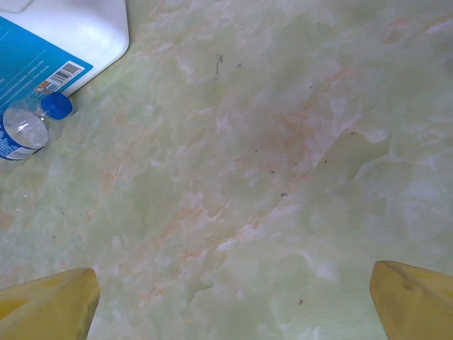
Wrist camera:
The arm's lateral step to align the jaws with the blue lid is 21.0 cm left.
Looking down the gripper's axis, the fingertips are behind the blue lid by 26.2 cm.
